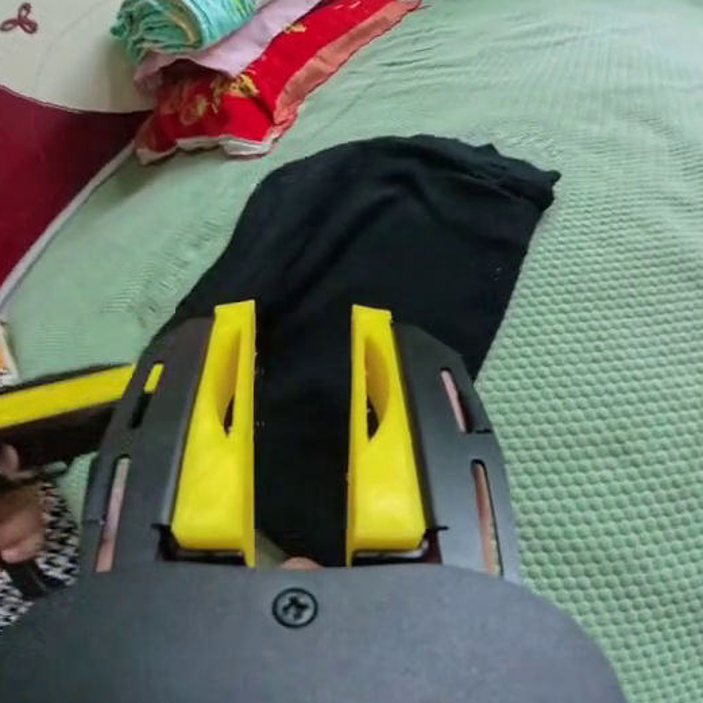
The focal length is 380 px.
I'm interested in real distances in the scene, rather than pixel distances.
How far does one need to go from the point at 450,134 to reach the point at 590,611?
1.536 feet

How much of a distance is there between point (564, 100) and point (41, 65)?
3.466 feet

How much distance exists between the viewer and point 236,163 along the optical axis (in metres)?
0.579

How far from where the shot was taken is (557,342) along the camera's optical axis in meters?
0.243

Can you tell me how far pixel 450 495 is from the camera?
0.069 meters

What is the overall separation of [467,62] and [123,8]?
749mm

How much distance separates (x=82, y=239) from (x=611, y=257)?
896 mm

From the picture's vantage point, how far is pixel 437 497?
0.069 m

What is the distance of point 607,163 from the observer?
290 mm

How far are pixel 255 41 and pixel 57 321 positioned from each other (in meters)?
0.668

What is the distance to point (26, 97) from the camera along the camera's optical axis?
0.531 meters

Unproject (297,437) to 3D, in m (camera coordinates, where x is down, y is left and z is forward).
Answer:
(0.064, 0.039, 0.273)

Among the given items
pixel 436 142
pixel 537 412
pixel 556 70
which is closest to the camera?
pixel 537 412

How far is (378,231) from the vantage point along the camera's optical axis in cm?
32.6

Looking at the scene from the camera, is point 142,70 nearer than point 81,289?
No

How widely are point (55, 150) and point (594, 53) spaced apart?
3.605 feet

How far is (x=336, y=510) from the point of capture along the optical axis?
24.0cm

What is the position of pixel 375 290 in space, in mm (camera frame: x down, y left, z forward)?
(-49, -20, 302)

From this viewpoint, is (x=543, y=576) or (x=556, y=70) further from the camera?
(x=556, y=70)

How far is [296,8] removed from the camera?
0.613 m

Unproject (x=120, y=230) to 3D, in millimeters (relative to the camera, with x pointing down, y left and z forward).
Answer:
(-233, 447, 624)

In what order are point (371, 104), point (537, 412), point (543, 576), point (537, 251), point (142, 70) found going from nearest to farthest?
1. point (543, 576)
2. point (537, 412)
3. point (537, 251)
4. point (371, 104)
5. point (142, 70)

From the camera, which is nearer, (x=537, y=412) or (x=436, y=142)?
(x=537, y=412)
